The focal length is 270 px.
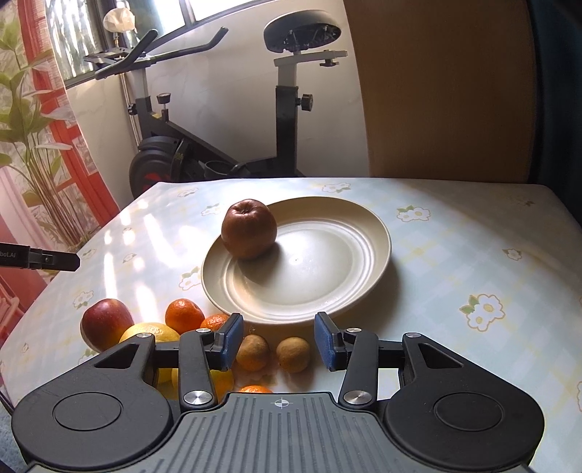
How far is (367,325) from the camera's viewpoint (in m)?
0.22

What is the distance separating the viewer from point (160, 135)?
3.021 ft

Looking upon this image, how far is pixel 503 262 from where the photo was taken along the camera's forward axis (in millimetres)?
217

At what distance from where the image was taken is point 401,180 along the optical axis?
39.5 centimetres

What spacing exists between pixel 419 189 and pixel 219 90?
1002 millimetres

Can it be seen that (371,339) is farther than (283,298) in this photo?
No

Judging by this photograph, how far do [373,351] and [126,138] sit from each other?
152.0 centimetres

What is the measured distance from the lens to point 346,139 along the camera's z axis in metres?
0.99

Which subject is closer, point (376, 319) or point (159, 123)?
point (376, 319)

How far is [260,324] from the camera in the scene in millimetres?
210

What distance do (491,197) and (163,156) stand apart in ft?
3.45

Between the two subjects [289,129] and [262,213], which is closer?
[262,213]

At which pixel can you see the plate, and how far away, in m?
[327, 287], 0.253 m

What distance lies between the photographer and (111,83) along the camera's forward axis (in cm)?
99.6

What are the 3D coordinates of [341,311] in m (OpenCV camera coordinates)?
(0.048, 0.044, 0.203)

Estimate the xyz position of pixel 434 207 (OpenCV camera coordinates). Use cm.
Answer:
(20.7, -6.4, 31.8)

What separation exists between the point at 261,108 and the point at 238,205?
897 millimetres

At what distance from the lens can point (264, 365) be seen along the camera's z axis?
20.2 cm
